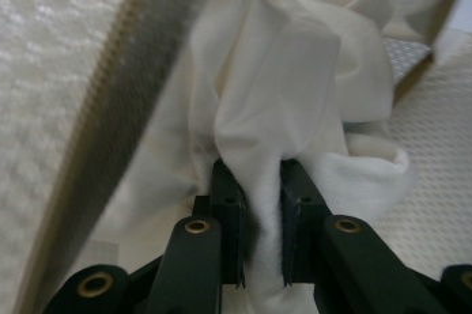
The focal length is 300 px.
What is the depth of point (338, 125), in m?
0.112
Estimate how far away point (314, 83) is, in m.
0.100
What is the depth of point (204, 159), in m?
0.099
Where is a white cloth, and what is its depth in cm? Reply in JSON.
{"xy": [279, 72], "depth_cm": 9.7}
